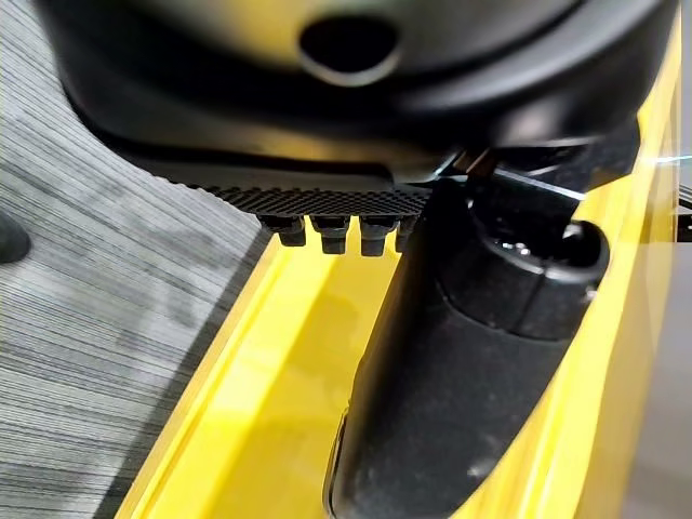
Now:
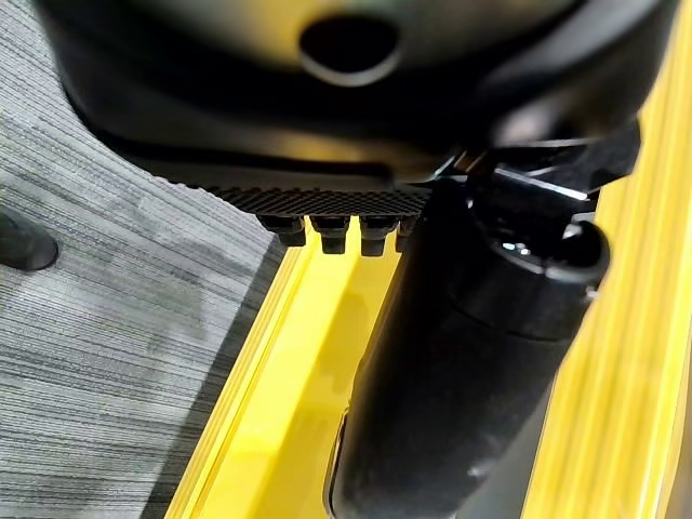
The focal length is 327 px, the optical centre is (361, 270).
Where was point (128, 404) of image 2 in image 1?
[92, 398]
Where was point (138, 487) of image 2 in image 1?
[97, 480]
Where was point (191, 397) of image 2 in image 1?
[157, 394]
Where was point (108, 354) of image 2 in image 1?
[76, 346]
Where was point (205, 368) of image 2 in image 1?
[173, 366]
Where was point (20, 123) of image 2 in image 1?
[3, 115]
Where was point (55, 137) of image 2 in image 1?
[38, 131]
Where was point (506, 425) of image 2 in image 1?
on the gripper
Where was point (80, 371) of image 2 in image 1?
[46, 362]
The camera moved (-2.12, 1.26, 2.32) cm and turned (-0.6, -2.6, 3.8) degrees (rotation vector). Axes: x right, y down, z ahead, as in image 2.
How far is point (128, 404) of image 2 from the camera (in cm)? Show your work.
In image 1: (92, 398)
Lens distortion: small
With the camera's turn undone = (92, 398) rotated by (0.6, 2.6, -3.8) degrees = (126, 406)
Shift in x = 126 − 128 = -2 px, too small to triangulate
Depth by eye ≈ 49.9 cm
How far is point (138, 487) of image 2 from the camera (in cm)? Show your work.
In image 1: (97, 480)
Lens distortion: small
With the camera's turn undone = (97, 480) rotated by (0.6, 2.6, -3.8) degrees = (136, 484)
Shift in y = 484 − 487 = -3 px, too small to triangulate
Depth by eye ≈ 50.9 cm
